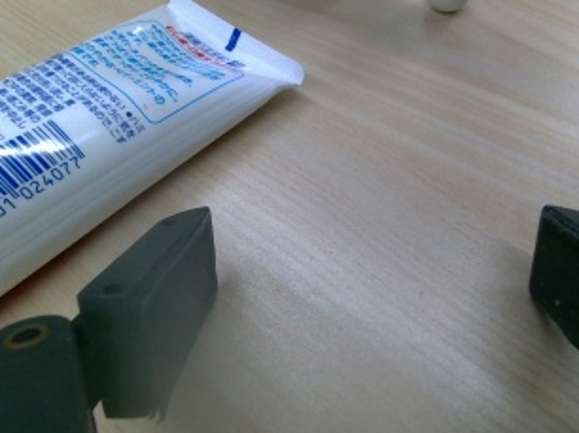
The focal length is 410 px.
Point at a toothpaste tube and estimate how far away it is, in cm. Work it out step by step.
Pixel: (72, 133)
Opposite edges: (24, 70), (120, 206)
Apparent span = sqrt((120 - 24)^2 + (206 - 70)^2) = 166 px
Physical span: about 4.1 cm
Distance = focal length * physical span / apparent span = 410 * 4.1 / 166 = 10.1 cm
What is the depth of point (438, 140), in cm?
12.7
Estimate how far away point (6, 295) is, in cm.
10.5
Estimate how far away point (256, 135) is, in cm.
12.9
